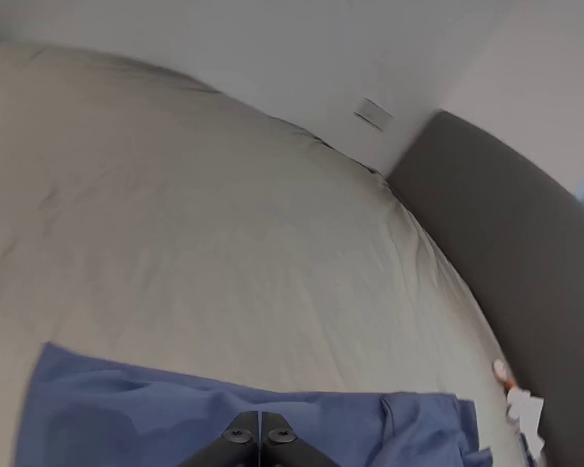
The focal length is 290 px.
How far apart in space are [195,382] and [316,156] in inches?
36.91

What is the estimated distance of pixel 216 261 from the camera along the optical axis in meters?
0.323

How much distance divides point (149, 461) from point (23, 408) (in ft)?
0.296

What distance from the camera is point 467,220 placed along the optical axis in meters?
0.975

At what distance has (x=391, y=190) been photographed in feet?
4.624

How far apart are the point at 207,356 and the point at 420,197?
4.052ft

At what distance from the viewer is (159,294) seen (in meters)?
0.243

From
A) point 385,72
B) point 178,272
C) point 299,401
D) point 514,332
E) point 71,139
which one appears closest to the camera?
point 299,401

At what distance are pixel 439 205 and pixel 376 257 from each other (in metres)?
0.699

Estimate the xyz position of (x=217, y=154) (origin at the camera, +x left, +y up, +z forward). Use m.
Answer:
(0.147, 0.165, 0.574)

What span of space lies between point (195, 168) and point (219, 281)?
0.826ft

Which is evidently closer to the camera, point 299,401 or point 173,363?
point 173,363

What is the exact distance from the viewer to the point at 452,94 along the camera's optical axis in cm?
130.3

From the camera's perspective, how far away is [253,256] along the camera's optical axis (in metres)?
0.369

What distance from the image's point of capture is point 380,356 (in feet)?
1.176

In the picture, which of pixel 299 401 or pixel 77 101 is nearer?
pixel 299 401

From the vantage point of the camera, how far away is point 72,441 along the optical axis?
10.8 centimetres

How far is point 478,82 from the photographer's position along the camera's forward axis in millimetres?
1164

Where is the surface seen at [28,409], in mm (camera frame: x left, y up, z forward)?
(162, -101, 105)

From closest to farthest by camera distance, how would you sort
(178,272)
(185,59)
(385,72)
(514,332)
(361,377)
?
1. (178,272)
2. (361,377)
3. (514,332)
4. (185,59)
5. (385,72)

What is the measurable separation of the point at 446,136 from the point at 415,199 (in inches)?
13.37

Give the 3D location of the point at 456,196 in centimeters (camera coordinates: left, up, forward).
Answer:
(-65.5, 17.0, 106.0)
